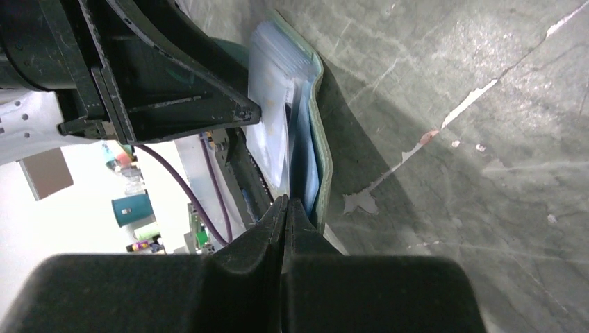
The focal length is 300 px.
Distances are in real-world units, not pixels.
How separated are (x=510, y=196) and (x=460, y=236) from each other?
2.8cm

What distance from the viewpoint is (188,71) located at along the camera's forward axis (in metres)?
0.180

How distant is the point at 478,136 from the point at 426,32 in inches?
1.64

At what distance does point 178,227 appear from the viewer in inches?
94.08

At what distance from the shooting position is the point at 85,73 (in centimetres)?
16.4

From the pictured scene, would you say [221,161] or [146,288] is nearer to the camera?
[146,288]

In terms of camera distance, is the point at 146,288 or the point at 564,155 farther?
the point at 564,155

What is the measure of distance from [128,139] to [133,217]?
8.907 feet

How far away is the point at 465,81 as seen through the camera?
0.101m

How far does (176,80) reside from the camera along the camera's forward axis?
181 mm

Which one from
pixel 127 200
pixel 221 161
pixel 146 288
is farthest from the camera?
pixel 127 200

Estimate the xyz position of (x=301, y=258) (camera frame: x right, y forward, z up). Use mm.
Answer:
(0, 33, -10)

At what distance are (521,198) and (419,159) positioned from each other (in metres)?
0.040

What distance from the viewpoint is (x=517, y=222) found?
9.8 cm

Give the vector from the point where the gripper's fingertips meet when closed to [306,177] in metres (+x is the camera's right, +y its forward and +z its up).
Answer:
(0.009, 0.007, 0.012)

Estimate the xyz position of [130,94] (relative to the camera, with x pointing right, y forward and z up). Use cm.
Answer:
(-10.0, 17.6, 4.2)

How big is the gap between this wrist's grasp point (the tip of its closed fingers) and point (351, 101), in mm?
61

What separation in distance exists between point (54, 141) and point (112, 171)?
2729 mm

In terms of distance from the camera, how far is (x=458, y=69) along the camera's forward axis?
0.102 meters

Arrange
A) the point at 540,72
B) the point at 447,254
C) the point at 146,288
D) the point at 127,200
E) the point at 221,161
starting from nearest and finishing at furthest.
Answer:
1. the point at 146,288
2. the point at 540,72
3. the point at 447,254
4. the point at 221,161
5. the point at 127,200

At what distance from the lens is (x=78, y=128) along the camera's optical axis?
0.298m

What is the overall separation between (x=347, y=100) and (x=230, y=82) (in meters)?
0.114

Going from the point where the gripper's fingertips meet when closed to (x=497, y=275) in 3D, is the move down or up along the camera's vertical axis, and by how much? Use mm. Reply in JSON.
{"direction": "down", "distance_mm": 21}

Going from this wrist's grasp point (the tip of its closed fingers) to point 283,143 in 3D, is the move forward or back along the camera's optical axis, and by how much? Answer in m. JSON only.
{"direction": "forward", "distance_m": 0.036}

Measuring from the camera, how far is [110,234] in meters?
2.510

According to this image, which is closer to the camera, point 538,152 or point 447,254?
point 538,152

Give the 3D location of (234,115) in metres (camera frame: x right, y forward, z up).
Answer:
(-0.044, 0.202, 0.033)
